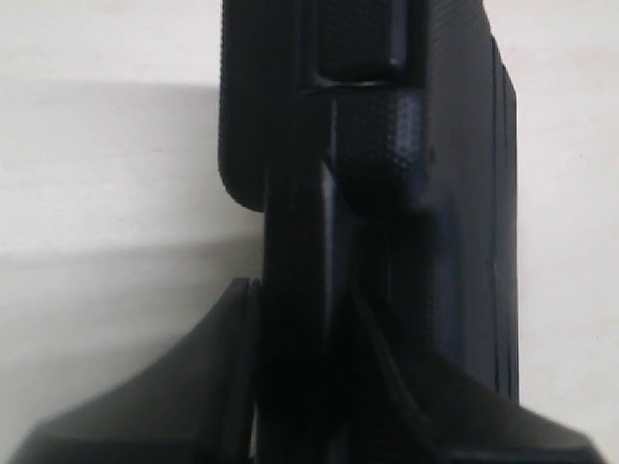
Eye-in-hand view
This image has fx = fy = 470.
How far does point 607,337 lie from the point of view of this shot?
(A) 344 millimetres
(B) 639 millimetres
(A)
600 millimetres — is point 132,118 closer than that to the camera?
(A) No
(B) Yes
(B)
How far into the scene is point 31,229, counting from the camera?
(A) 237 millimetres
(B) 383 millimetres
(A)
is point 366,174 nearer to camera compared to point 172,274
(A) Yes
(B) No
(A)
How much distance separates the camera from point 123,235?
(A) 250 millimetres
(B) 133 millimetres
(A)
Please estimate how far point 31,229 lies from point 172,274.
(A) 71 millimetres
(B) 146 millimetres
(A)
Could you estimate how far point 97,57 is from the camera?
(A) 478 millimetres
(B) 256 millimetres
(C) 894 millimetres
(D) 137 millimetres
(B)
